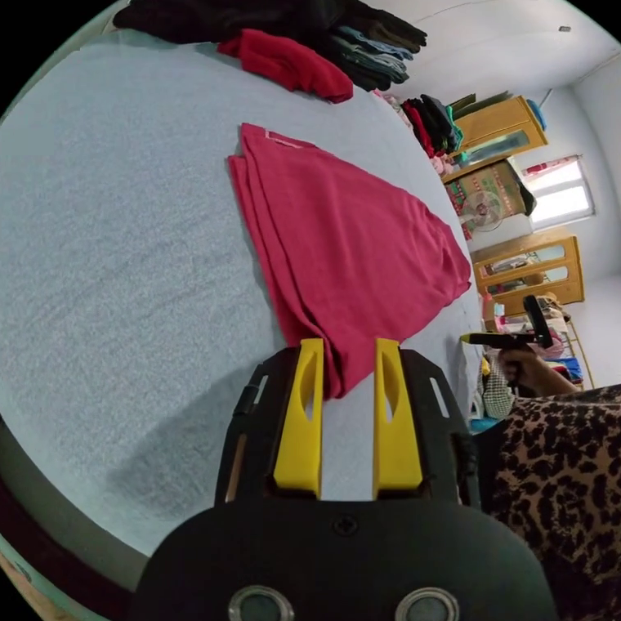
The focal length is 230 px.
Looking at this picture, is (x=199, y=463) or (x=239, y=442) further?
(x=199, y=463)

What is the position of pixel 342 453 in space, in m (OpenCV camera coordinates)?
(0.024, 0.115, 0.162)

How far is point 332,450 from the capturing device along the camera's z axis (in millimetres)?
158

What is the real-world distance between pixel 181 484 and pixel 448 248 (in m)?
0.608

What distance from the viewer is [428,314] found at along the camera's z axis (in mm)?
324

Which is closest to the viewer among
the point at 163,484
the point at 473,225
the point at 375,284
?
the point at 163,484

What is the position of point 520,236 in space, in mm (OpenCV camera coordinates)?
(2685, -1109, 2159)

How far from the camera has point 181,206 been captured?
0.139 metres

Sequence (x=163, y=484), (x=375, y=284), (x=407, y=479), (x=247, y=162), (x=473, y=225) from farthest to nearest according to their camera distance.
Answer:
(x=473, y=225) → (x=375, y=284) → (x=247, y=162) → (x=163, y=484) → (x=407, y=479)

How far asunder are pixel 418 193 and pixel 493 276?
9.211ft

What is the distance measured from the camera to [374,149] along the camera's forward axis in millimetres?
382

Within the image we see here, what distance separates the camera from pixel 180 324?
0.123 m

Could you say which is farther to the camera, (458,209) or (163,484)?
(458,209)

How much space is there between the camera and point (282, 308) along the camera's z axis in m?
0.169

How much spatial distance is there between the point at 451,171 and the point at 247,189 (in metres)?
2.981

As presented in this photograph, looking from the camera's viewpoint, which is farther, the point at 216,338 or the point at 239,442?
the point at 216,338

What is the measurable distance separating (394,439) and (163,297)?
0.445ft

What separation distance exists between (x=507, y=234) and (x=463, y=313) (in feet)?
9.776

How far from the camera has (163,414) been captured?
4.06 inches

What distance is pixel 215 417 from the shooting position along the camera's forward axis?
0.392ft

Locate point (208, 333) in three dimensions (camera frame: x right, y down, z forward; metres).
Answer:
(-0.061, 0.012, 0.132)

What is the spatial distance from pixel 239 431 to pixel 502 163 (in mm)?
2972

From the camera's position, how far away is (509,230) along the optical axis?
218.5 cm
